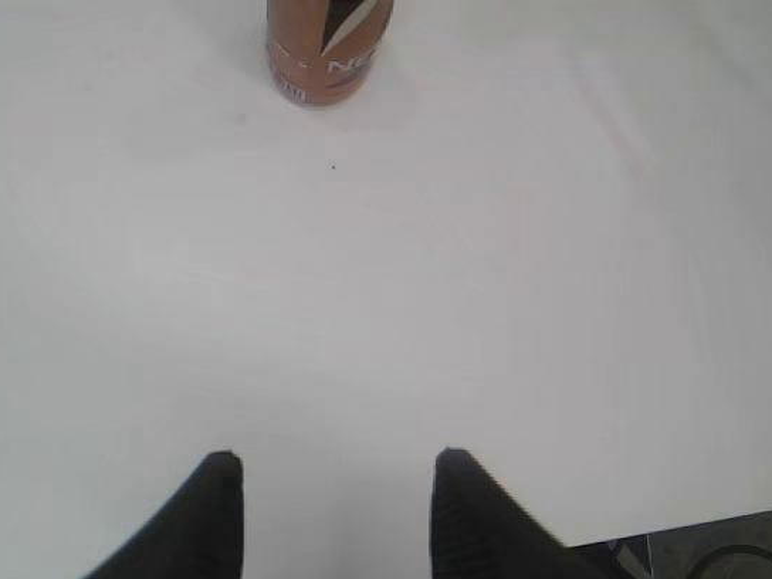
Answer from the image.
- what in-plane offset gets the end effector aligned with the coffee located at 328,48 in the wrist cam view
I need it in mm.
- 2mm to the left; 72mm up.
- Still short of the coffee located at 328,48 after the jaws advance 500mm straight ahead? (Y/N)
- N.
